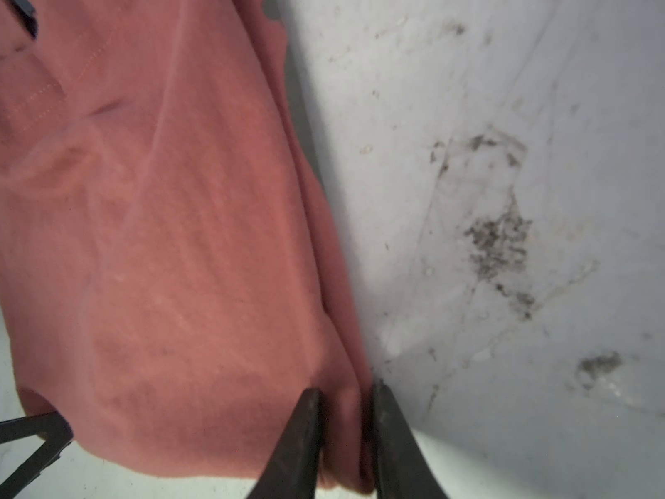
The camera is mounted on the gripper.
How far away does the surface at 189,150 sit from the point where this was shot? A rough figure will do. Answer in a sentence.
The camera's distance to the surface at 189,150 comes out to 10 cm.
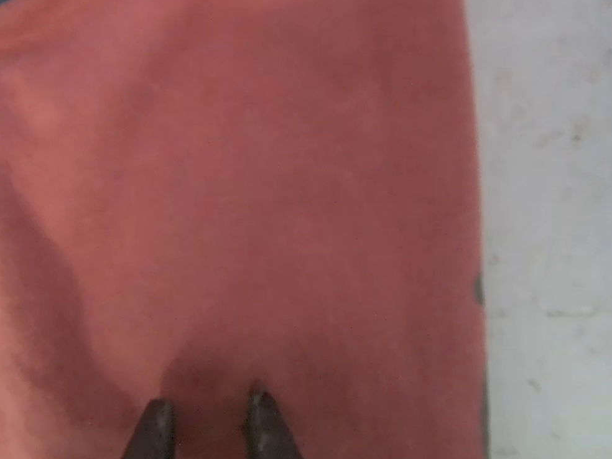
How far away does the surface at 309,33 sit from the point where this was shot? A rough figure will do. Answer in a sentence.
The camera's distance to the surface at 309,33 comes out to 9 cm.
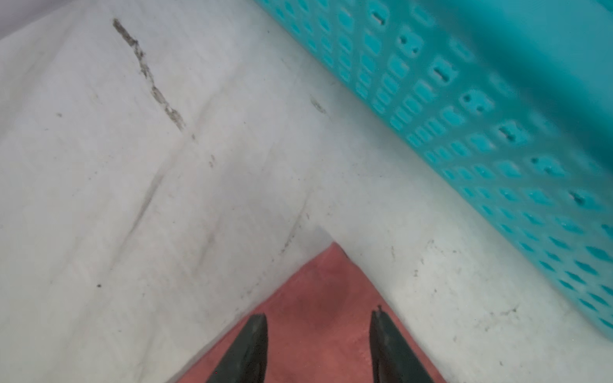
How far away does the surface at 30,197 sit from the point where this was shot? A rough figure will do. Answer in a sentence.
The camera's distance to the surface at 30,197 comes out to 13 cm.
